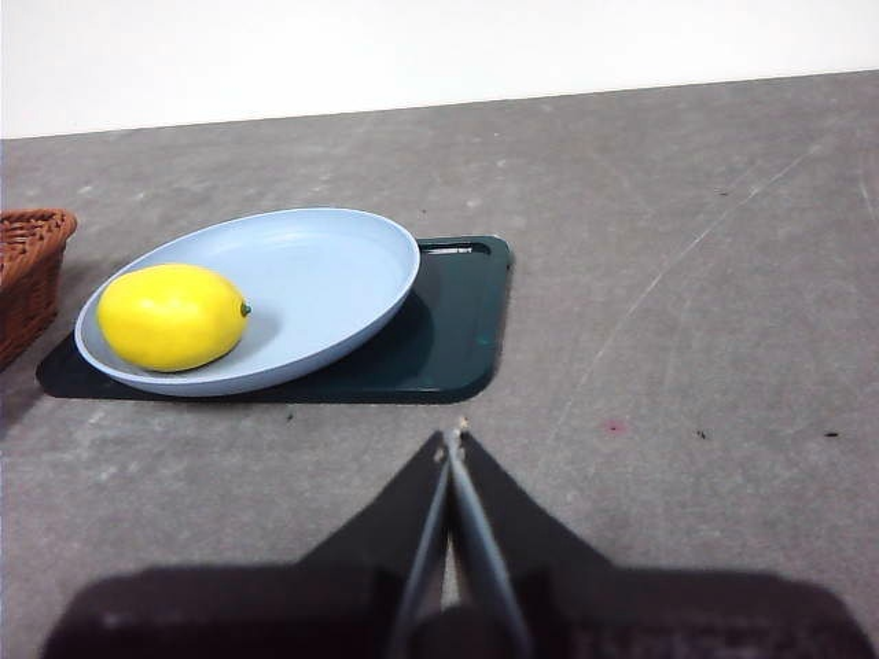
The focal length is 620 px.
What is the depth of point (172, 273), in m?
0.323
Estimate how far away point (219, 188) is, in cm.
59.1
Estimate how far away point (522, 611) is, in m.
0.069
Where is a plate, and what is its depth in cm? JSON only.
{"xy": [331, 267], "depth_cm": 41.4}
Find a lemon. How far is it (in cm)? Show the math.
Pixel: (172, 317)
Opposite edges: (162, 264), (184, 370)
Size in the image = √((184 - 162)² + (370 - 264)²) = 108 px
True size ≈ 5.7 cm
Depth = focal length × true size / size in the image = 620 × 5.7 / 108 = 32.7 cm
